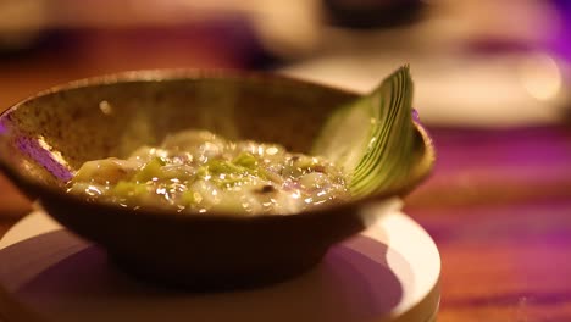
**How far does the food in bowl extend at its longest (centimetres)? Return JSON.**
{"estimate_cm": 9.5}

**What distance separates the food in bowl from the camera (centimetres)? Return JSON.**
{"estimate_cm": 40.5}

